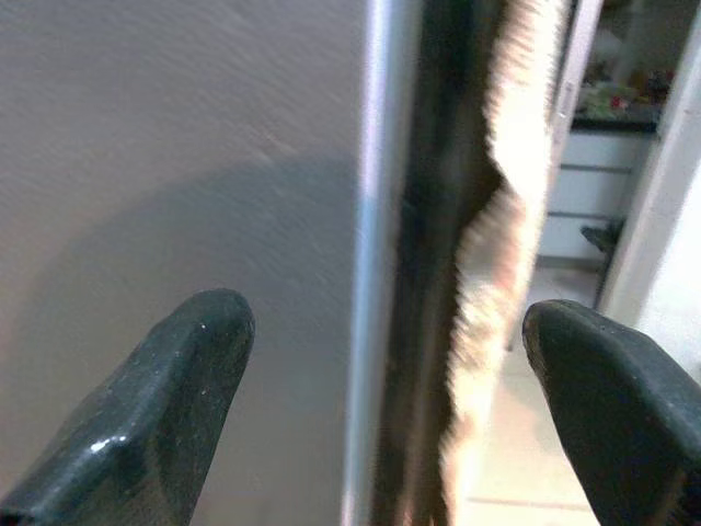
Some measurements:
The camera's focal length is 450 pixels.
Which is farther away in this picture, the surface at (619, 353) or the surface at (292, 205)?
A) the surface at (292, 205)
B) the surface at (619, 353)
A) the surface at (292, 205)
Camera-to-surface at (265, 243) range?
A) 11.5cm
B) 3.2cm
C) 6.0cm
A) 11.5cm
depth of the surface at (298, 275)
A) 21.9cm
B) 6.4cm
C) 11.8cm
C) 11.8cm
Give the depth of the surface at (69, 242) relative to the camera.
A) 11.7cm
B) 7.2cm
A) 11.7cm
Distance of the surface at (287, 134) from the lens?
A) 17.1cm
B) 10.2cm
C) 28.8cm
D) 6.0cm
B) 10.2cm
The surface at (209, 449) — depth?
A) 28.8cm
B) 4.1cm
C) 7.9cm
D) 15.1cm
C) 7.9cm
Estimate how far the surface at (69, 242) lies from the surface at (619, 353) in the physical scene.
A) 3.5cm
B) 12.8cm
C) 6.7cm
D) 24.5cm
B) 12.8cm
